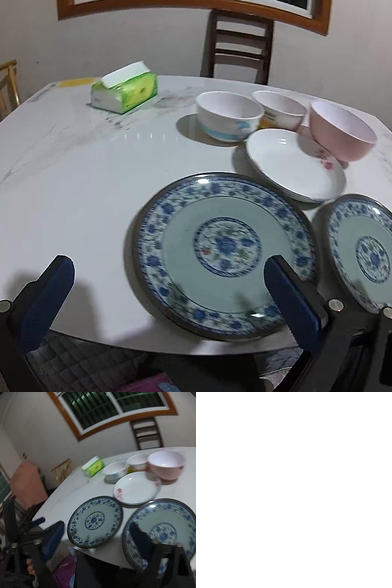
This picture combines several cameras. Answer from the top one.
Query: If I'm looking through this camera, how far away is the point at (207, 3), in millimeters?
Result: ~835 mm
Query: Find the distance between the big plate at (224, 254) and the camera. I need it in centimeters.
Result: ~21.9 cm
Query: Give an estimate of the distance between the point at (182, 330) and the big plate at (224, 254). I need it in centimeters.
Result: ~8.4 cm
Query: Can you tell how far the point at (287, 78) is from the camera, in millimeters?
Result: ~1138 mm
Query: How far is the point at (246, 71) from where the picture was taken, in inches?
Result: ~43.7 in
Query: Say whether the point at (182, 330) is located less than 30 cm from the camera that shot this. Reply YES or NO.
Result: YES
